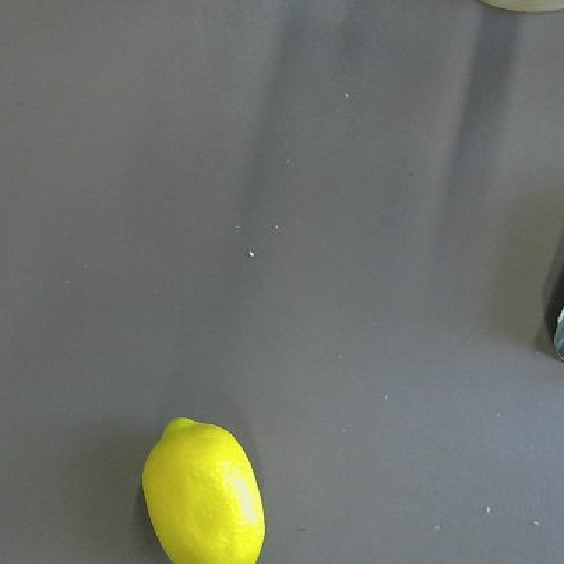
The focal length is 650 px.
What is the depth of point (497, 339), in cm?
39.7
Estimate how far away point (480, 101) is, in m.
0.413
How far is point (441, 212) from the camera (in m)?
0.406
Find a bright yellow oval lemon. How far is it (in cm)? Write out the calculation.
Pixel: (200, 485)
Endpoints: (150, 514), (257, 487)
Span in pixels = √((257 − 150)² + (514 − 487)²) = 110 px
Real span ≈ 5.9 cm
Depth = focal length × real span ÷ span in pixels = 650 × 5.9 ÷ 110 = 34.9 cm
